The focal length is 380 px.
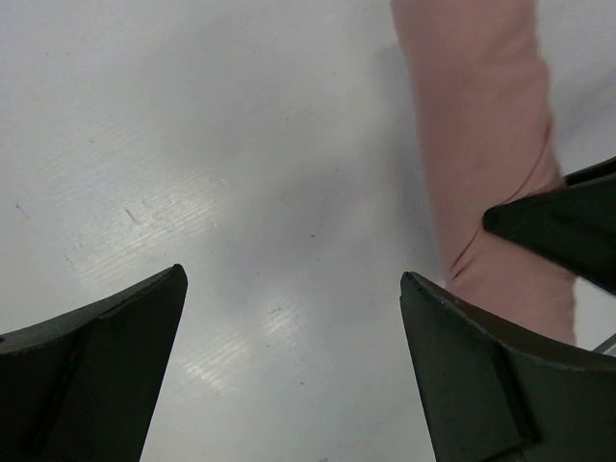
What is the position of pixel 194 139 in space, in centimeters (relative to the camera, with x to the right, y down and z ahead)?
(-9.8, -8.3, 33.0)

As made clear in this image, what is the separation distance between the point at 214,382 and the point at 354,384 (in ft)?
0.45

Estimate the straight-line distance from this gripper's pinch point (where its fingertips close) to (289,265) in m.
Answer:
0.20

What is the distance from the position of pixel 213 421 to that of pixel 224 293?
0.12 metres

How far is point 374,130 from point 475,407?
30.9 centimetres

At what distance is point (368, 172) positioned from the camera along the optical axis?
0.36m

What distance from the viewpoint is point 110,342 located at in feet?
0.31

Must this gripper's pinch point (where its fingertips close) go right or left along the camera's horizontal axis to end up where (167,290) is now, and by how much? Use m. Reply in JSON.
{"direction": "left", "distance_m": 0.042}

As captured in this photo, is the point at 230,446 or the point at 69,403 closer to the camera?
the point at 69,403

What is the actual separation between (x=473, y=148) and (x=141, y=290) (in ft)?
0.64

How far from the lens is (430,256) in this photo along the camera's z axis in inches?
14.91

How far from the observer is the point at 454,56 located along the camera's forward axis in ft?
0.69

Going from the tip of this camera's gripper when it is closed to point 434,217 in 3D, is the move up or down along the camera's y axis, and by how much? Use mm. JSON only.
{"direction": "up", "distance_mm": 29}

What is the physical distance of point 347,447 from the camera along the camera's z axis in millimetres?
376

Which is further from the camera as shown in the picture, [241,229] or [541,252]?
[241,229]

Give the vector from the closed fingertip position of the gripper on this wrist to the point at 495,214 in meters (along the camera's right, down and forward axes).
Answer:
(0.117, -0.029, 0.071)

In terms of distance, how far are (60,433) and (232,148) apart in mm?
286

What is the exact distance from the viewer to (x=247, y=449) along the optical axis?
0.36 metres

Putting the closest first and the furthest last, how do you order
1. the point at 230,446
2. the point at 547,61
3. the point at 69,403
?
the point at 69,403
the point at 230,446
the point at 547,61

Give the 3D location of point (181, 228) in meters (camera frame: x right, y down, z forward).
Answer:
(-0.111, -0.004, 0.334)

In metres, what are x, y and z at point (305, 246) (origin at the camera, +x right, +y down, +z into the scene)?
(-0.001, 0.013, 0.355)

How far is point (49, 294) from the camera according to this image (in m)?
0.32

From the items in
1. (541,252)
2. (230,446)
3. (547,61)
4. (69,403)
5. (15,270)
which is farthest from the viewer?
(547,61)

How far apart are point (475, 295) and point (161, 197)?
0.26 metres

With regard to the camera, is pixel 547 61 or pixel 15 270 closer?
pixel 15 270

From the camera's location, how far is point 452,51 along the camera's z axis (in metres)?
0.21

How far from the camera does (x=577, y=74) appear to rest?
39.4 cm
